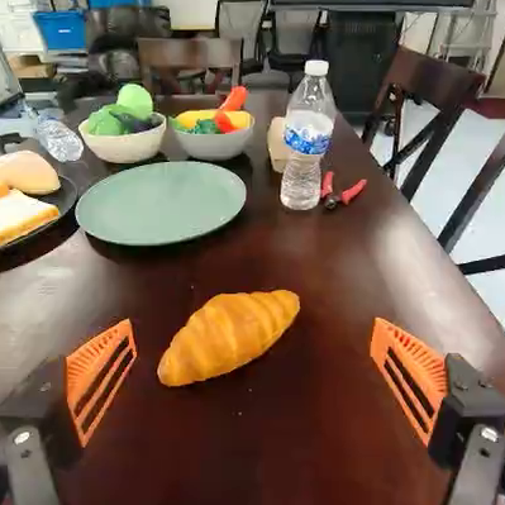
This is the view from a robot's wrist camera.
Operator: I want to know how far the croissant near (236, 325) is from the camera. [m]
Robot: 0.248
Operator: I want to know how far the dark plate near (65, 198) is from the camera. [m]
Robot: 0.478
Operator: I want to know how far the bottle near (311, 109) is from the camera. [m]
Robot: 0.371
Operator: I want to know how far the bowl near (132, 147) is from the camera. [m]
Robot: 0.555
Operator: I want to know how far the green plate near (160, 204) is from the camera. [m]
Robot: 0.467
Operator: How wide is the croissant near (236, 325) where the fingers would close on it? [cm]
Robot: 6.1
